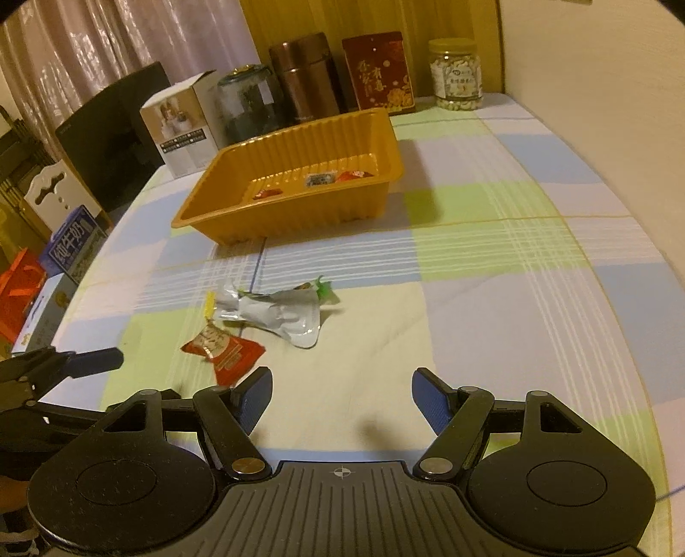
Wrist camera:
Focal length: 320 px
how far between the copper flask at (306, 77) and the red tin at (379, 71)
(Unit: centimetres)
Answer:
12.8
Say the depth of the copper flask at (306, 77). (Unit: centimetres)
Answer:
46.2
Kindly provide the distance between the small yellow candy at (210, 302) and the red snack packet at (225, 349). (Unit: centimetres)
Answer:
8.1
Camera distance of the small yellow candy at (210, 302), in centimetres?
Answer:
31.1
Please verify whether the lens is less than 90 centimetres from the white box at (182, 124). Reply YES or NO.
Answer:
YES.
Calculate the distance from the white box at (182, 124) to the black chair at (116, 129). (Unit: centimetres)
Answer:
38.3
